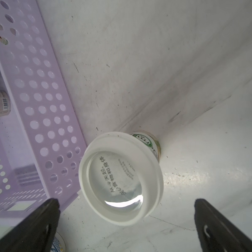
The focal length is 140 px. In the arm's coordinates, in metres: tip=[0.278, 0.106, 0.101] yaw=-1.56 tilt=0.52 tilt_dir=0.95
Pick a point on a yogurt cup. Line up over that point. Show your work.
Yogurt cup: at (120, 177)
Spot straight below the gripper: (137, 190)
Offset right in the image ≈ -0.015 m
Offset up in the image ≈ 0.007 m
Image right, in the arm's axes = (cos(yaw), sin(yaw)) = (cos(-1.56), sin(-1.56)) = (0.011, -1.000)
Image up, in the arm's axes = (-sin(yaw), cos(yaw)) = (1.000, 0.011)
Move = offset right * image right + offset up * image up = -0.015 * (0.011, -1.000) + 0.007 * (1.000, 0.011) = (0.007, 0.015) m
Goal = tip + move = (0.278, 0.106) + (0.007, 0.015) = (0.285, 0.121) m
Distance to move = sqrt(0.007^2 + 0.015^2) = 0.017 m
Already lined up (within 0.02 m)? 0.017 < 0.02, so yes
